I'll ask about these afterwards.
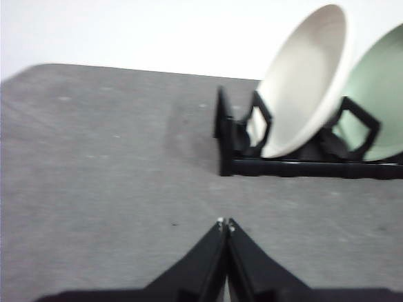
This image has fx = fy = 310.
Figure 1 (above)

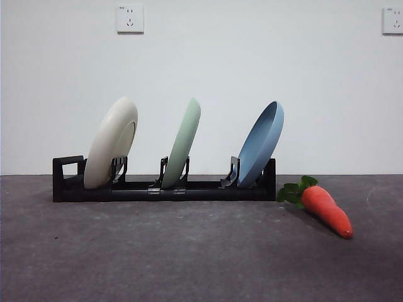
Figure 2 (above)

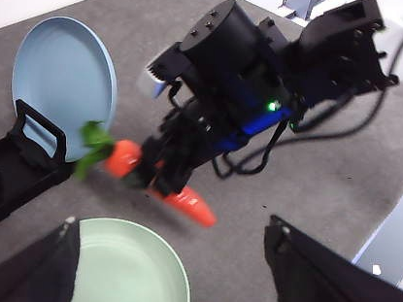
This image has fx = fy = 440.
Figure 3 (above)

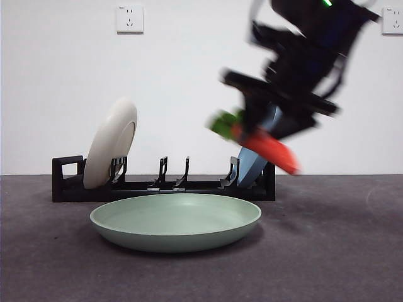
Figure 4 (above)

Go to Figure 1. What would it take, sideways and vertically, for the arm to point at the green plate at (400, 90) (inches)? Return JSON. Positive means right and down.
{"right_in": 9.3, "down_in": -0.7}
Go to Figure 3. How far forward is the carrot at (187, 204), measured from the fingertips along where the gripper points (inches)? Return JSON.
{"result_in": 14.1}
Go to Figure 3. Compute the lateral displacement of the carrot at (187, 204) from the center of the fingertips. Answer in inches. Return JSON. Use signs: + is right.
{"right_in": 0.6}
